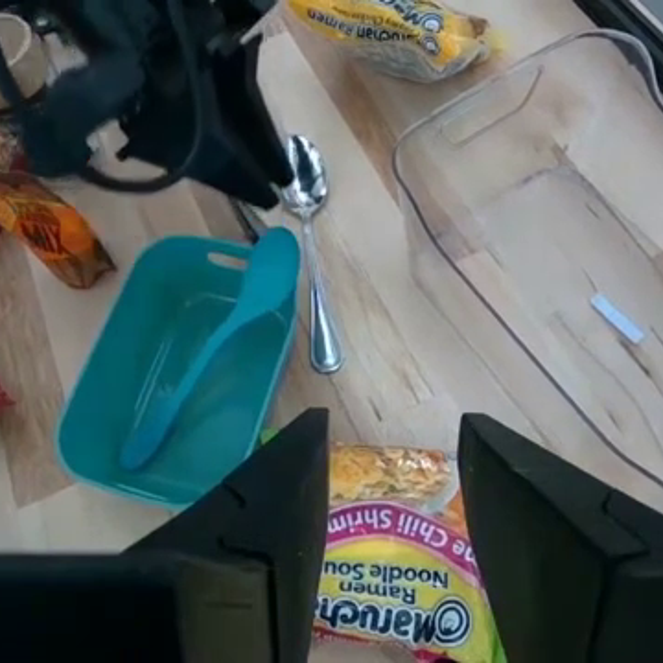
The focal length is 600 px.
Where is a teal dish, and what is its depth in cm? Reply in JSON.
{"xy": [179, 295], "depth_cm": 40.0}
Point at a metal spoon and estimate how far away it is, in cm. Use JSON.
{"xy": [306, 194], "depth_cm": 43.4}
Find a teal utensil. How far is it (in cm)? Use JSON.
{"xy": [269, 279], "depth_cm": 34.7}
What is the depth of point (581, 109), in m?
0.456
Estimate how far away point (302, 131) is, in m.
0.471
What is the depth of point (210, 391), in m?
0.387
